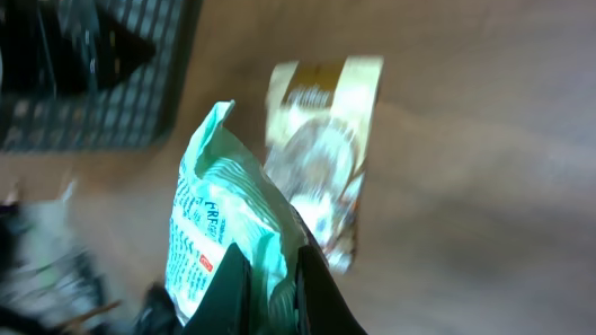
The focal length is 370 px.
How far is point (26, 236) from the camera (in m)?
3.00
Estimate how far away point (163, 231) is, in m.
0.62
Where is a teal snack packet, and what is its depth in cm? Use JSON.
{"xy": [232, 209], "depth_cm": 9.1}
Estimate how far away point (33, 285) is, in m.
2.74
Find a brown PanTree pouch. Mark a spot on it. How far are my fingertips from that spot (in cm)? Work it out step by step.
Where the fingertips would meet: at (284, 264), depth: about 9.5 cm
Brown PanTree pouch: at (322, 94), depth: about 42.1 cm
Ahead = object depth - fingertip depth = 42.1 - 9.5 = 32.6 cm
Right of the fingertips: about 4.3 cm
Down from the fingertips: about -7.6 cm
Distance = sqrt(ahead^2 + right^2 + down^2) = sqrt(32.6^2 + 4.3^2 + (-7.6)^2) = 33.7 cm
